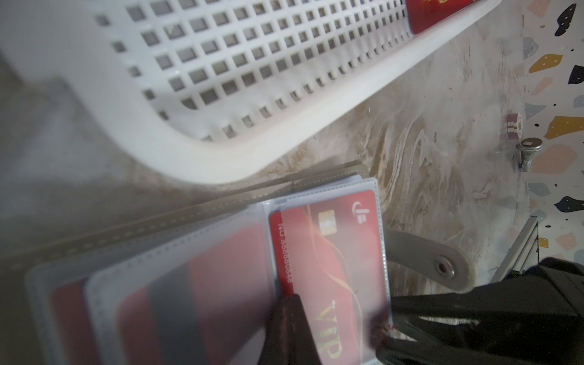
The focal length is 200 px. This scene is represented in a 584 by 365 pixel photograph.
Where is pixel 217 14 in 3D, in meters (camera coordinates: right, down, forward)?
(-0.028, -0.066, 0.082)

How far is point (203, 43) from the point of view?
79 millimetres

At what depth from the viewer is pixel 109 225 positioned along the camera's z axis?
0.217 ft

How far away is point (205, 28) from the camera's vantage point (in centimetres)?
8.0

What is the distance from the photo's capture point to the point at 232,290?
8.1 centimetres

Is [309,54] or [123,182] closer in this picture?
[123,182]

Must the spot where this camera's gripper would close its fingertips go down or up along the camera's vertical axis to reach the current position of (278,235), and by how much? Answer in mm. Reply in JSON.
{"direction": "up", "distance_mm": 32}

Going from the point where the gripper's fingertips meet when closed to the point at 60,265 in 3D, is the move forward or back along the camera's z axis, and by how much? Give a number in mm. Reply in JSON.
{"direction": "back", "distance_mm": 36}

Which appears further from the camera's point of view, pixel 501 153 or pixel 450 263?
pixel 501 153

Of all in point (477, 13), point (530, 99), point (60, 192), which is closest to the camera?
point (60, 192)

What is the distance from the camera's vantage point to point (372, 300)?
0.107 meters

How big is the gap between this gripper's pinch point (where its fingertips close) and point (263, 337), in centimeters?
1.6

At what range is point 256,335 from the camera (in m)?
0.085

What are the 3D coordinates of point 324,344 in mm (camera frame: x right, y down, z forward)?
(17, 69, 99)

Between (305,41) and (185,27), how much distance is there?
58 millimetres

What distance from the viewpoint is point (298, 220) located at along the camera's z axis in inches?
3.68

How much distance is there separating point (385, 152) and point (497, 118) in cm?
27.8

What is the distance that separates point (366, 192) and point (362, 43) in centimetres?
9.2

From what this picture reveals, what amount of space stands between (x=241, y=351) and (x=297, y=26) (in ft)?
0.461

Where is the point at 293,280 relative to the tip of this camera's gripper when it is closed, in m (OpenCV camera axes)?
(0.002, -0.012, -0.003)

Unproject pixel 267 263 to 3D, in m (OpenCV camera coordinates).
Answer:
(-0.009, 0.030, 0.089)

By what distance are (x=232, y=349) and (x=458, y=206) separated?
9.98 inches

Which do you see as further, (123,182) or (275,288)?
(275,288)

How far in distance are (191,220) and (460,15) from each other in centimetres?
17.8

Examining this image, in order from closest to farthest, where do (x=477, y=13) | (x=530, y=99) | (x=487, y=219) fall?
1. (x=477, y=13)
2. (x=487, y=219)
3. (x=530, y=99)

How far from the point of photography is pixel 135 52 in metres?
0.068

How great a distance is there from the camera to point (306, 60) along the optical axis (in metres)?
0.107
